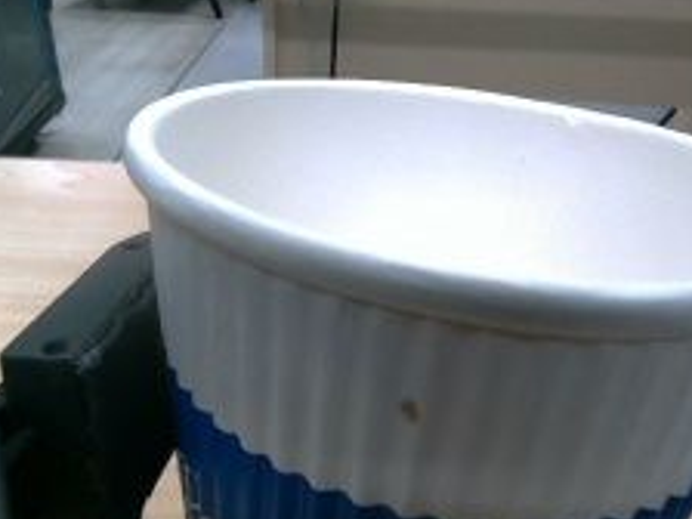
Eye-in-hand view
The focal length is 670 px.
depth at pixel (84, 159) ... 1.78m
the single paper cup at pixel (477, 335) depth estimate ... 0.05m
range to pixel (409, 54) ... 1.36m
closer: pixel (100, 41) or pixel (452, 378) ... pixel (452, 378)
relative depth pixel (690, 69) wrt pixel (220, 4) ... -1.83m
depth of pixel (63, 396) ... 0.07m
